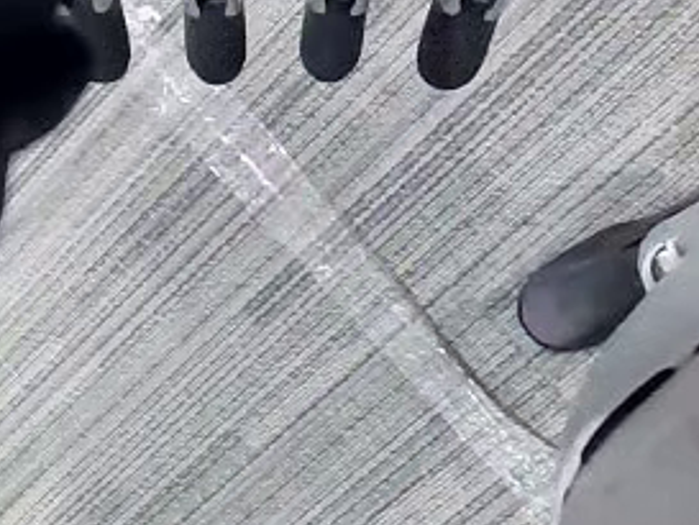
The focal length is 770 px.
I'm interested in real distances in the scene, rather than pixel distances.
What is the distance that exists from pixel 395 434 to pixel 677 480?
1.487 ft

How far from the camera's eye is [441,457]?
60.5 cm

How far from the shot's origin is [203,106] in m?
0.621

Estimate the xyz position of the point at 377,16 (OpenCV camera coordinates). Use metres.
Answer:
(0.020, -0.188, 0.602)

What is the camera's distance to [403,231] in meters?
0.604

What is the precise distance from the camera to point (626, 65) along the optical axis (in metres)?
0.582

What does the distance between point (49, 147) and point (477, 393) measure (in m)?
0.402

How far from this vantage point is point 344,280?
61.1 cm

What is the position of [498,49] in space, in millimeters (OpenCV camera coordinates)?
(105, -156, 592)

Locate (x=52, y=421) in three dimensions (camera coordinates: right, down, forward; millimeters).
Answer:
(-256, 139, 645)

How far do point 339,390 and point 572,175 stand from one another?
0.231 m

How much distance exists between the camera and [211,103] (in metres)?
0.621

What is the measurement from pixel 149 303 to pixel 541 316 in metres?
0.300

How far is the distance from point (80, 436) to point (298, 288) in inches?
9.03

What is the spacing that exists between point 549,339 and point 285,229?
0.674ft

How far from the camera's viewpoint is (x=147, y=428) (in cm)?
63.4

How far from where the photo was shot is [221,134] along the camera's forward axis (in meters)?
0.621

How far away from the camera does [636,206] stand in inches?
23.04
